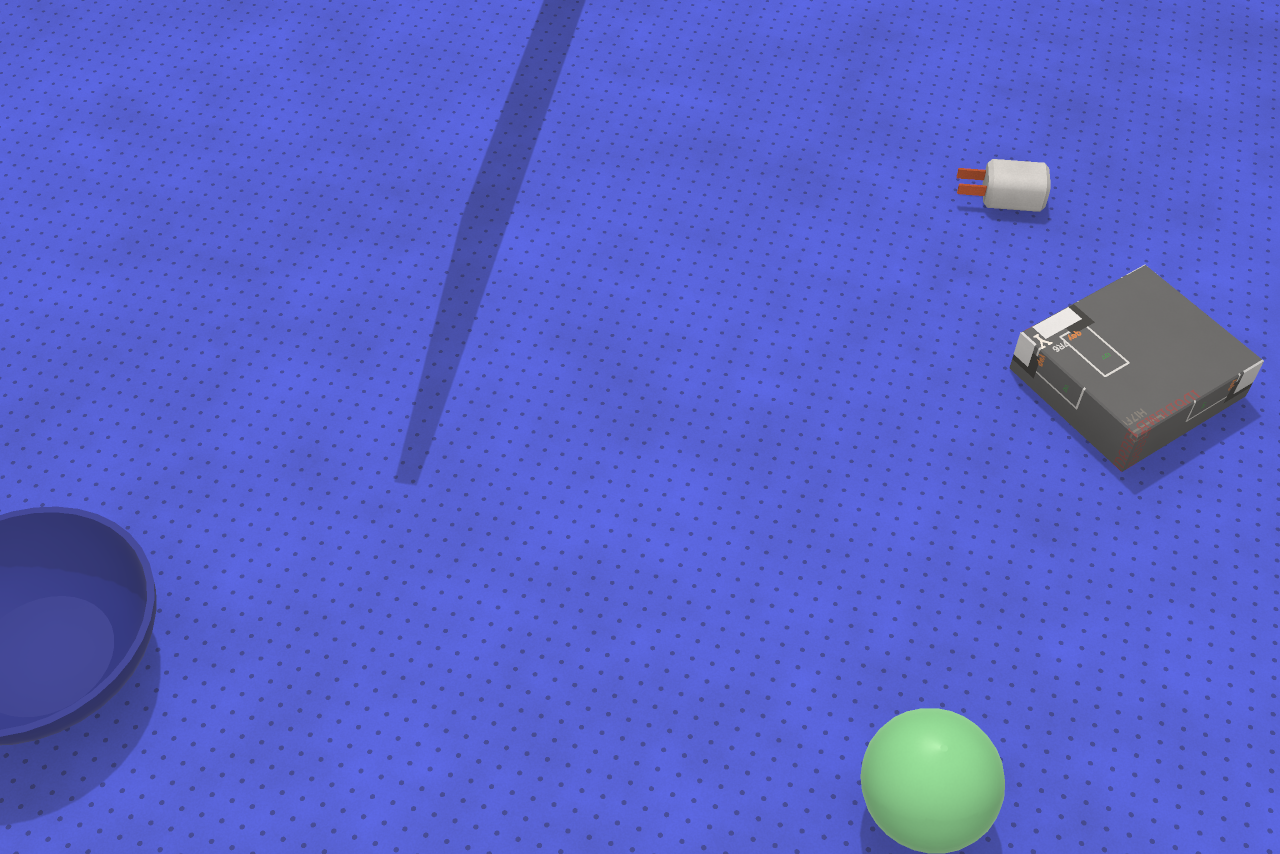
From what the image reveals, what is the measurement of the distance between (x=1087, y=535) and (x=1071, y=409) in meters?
0.066

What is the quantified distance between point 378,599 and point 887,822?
23.8cm

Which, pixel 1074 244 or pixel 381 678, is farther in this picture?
pixel 1074 244

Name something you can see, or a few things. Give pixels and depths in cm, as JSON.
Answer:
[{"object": "charger", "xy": [1009, 184], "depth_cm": 76.3}]

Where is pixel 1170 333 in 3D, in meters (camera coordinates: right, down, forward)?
(0.254, -0.045, 0.685)

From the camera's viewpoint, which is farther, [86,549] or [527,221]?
[527,221]

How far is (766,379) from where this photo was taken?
0.704m

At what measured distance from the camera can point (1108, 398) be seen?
66.0 centimetres

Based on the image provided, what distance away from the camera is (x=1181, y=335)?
2.246 ft

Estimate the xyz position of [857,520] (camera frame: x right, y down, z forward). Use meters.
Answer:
(0.099, 0.043, 0.651)

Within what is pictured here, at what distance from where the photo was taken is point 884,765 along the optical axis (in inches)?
20.83

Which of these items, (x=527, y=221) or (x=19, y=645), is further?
(x=527, y=221)

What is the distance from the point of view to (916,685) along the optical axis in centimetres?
59.9

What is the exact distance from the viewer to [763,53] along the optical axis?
0.865 metres

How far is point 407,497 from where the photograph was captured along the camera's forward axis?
2.162 ft

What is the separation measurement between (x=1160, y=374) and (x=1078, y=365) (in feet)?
0.124

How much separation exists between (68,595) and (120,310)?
17.4 cm

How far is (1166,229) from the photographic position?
770 millimetres
